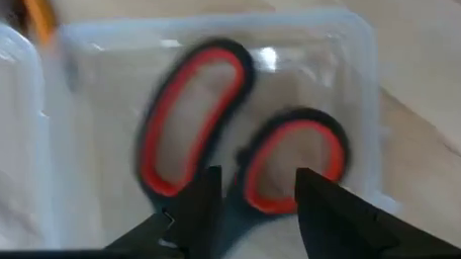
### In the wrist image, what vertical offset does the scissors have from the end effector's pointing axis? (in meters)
Down 0.028 m.

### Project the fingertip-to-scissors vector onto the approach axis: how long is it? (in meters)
Approx. 0.024 m.

